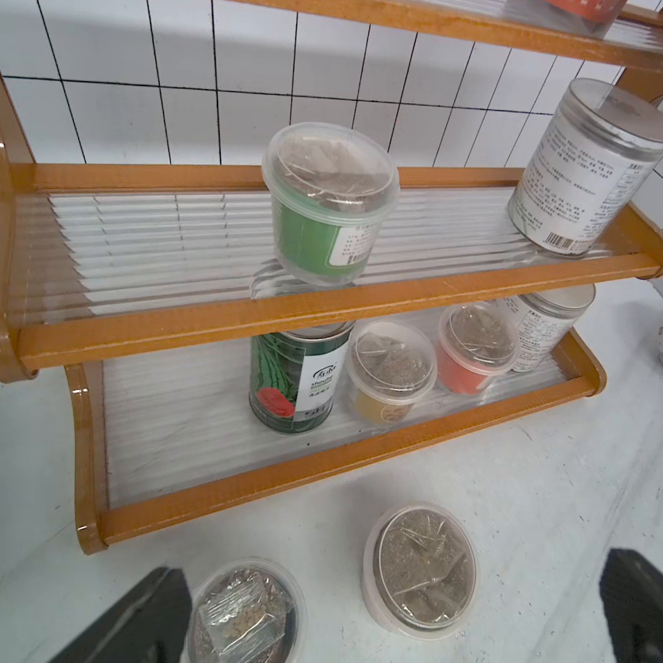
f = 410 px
true width of the green-based cup @ (x=332, y=176) (centimeters): 6.8
estimated 3D distance, the watermelon can @ (x=298, y=357) to the green-based cup @ (x=332, y=176) (centimeters): 11.0
